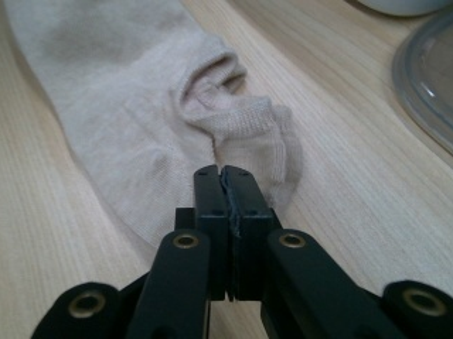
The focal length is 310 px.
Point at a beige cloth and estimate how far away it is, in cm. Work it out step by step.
Pixel: (139, 75)
Edges: (69, 141), (236, 57)
Span in the image = sqrt((236 - 69)**2 + (141 - 57)**2) = 187 px
Physical span ~ 8.6 cm
Depth = focal length * physical span / span in the image = 310 * 8.6 / 187 = 14.3 cm
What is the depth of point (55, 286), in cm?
12.2
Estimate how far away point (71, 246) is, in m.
0.128
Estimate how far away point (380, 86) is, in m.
0.136
